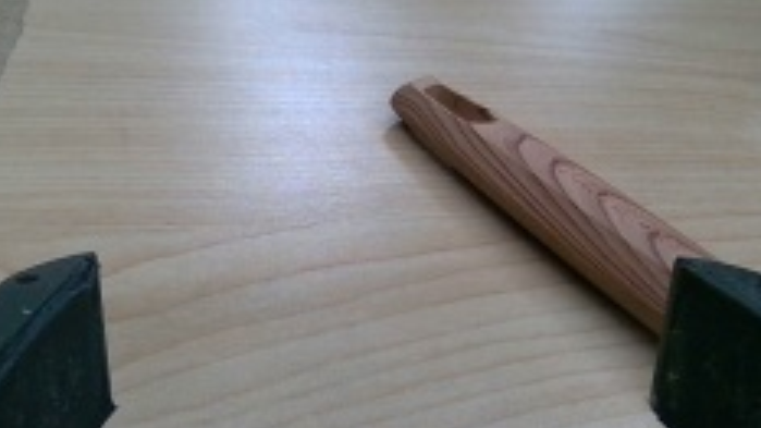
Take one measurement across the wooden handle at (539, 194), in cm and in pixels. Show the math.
Real size ~ 1.8 cm
Edges: (519, 222), (566, 160)
Size in the image = sqrt((566 - 519)**2 + (222 - 160)**2) = 78 px
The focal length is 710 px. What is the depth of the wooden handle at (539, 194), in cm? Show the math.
Distance from the camera = focal length * real size / size in the image = 710 * 1.8 / 78 = 16.4 cm
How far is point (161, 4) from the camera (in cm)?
23.0
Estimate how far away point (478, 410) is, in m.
0.14
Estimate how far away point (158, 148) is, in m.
0.18
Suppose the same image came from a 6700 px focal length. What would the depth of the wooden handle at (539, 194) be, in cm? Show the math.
Distance from the camera = focal length * real size / size in the image = 6700 * 1.8 / 78 = 154.6 cm
